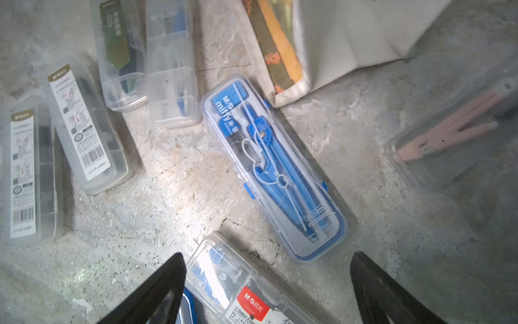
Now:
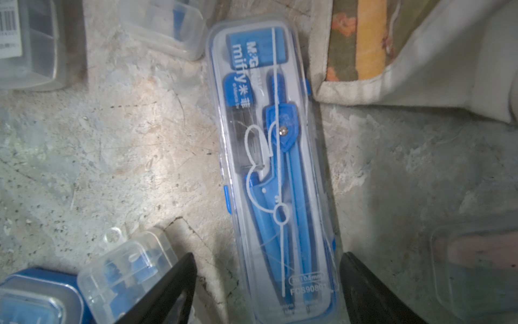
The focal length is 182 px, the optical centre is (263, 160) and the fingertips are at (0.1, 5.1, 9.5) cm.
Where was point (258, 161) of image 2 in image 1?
[256, 159]
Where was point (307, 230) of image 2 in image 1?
[302, 183]
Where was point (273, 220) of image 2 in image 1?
[279, 187]
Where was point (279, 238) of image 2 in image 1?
[287, 196]
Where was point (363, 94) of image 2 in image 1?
[300, 90]
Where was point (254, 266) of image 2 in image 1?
[280, 221]
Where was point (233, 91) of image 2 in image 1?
[226, 127]
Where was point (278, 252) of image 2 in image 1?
[290, 204]
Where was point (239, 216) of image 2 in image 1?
[259, 195]
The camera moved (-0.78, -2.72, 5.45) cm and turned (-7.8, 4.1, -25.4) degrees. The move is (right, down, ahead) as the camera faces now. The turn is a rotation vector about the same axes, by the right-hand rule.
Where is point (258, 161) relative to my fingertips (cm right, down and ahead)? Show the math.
Match in image 1: (256, 159)
Lens distortion: small
Corrected for the turn = (256, 159) rotated by (7.8, -4.1, 25.4) degrees = (250, 129)
Parallax in y = 129 - 161 = -32 px
Pixels from centre = 129 - 160 = -31 px
Depth = (focal length × move down - pixels from centre × move ahead) / parallax = (182 × (-2.72) - (-31) × 5.45) / (-32) = (-495.04 - (-168.95)) / (-32) = -326.09 / (-32) = 10.2 cm
Right of the camera = (x - centre x) × depth / focal length = (258 - 263) × 10.2 / 182 = -0.3 cm
Down from the camera = (y - centre y) × depth / focal length = (161 - 160) × 10.2 / 182 = 0.1 cm
Offset = (right, down, depth) - fingertips = (-0.3, 0.1, 10.2) - (0.1, 5.1, 9.5) = (-0.4, -5.0, 0.7) cm
If I closed now, would that point be between the fingertips? no
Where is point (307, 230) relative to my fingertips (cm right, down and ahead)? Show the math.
Match in image 1: (302, 183)
Lens distortion: small
Corrected for the turn = (302, 183) rotated by (7.8, -4.1, 25.4) degrees = (281, 170)
Parallax in y = 170 - 230 = -60 px
Pixels from centre = 170 - 160 = 10 px
Depth = (focal length × move down - pixels from centre × move ahead) / parallax = (182 × (-2.72) - 10 × 5.45) / (-60) = (-495.04 - 54.5) / (-60) = -549.54 / (-60) = 9.2 cm
Right of the camera ≈ 2.2 cm
Down from the camera ≈ 3.3 cm
Offset = (right, down, depth) - fingertips = (2.2, 3.3, 9.2) - (0.1, 5.1, 9.5) = (2.1, -1.8, -0.3) cm
If I closed now, would that point be between the fingertips? maybe
